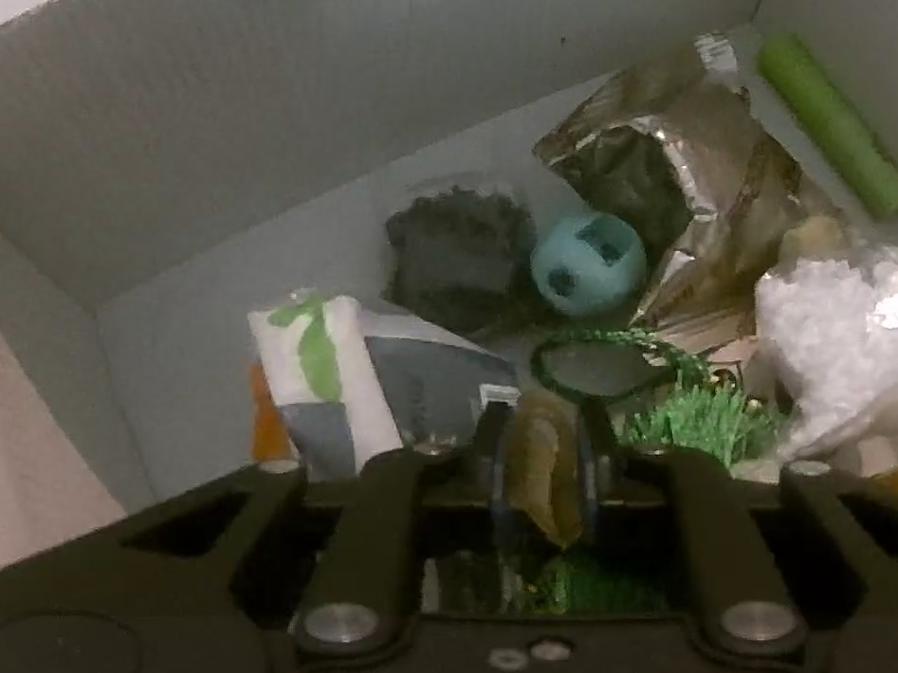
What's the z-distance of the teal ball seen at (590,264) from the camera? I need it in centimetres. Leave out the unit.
18.7
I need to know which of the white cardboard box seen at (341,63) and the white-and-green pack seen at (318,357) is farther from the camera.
white cardboard box
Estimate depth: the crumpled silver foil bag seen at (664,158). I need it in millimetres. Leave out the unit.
185
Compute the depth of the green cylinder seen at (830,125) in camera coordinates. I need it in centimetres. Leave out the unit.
24.1
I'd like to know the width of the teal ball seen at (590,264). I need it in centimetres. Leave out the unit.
3.1
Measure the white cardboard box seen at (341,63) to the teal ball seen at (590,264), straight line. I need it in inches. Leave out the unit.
3.4
